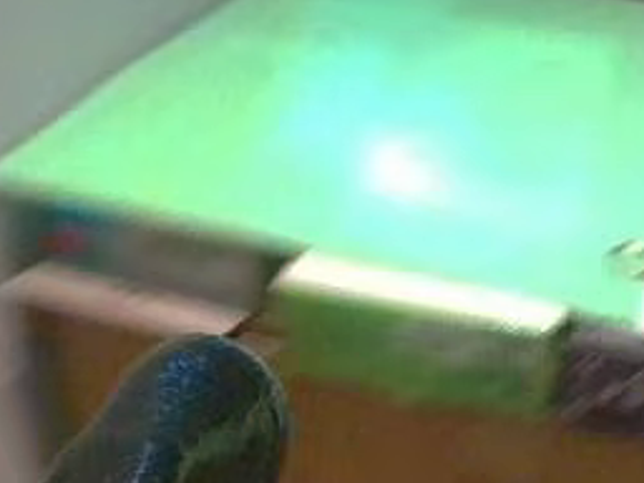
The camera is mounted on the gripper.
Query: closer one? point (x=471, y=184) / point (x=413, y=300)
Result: point (x=413, y=300)
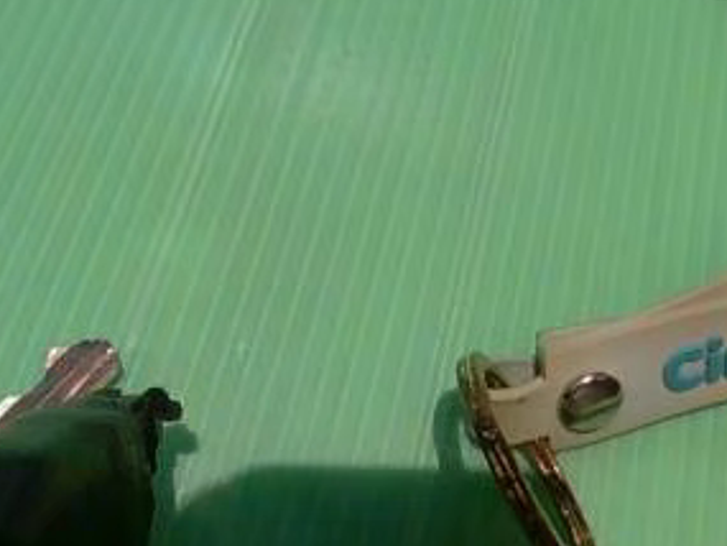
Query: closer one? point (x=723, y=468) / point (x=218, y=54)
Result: point (x=723, y=468)
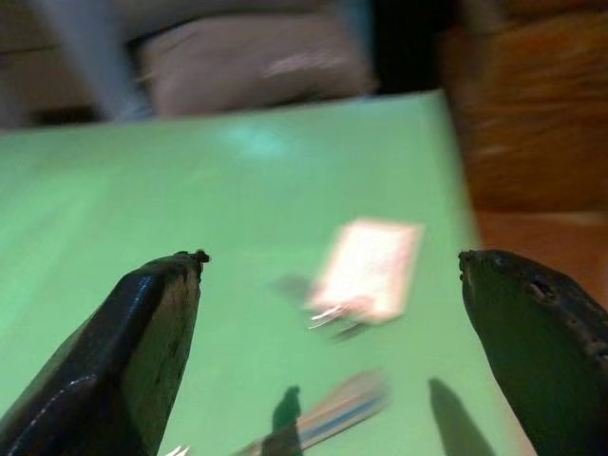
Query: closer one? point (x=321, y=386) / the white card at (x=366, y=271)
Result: point (x=321, y=386)
